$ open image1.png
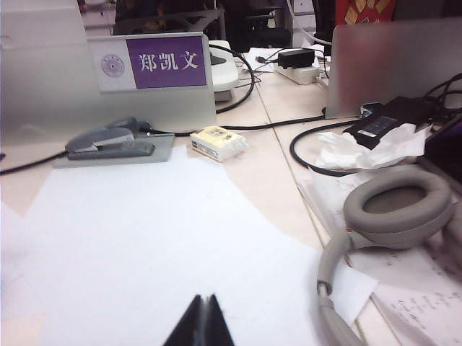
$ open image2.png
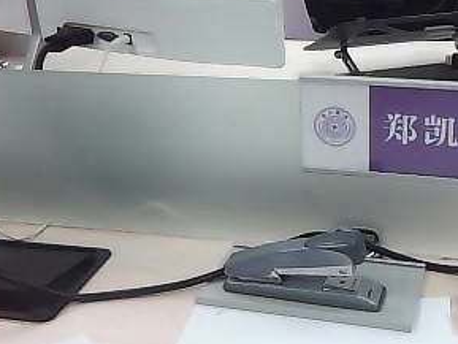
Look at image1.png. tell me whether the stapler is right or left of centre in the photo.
left

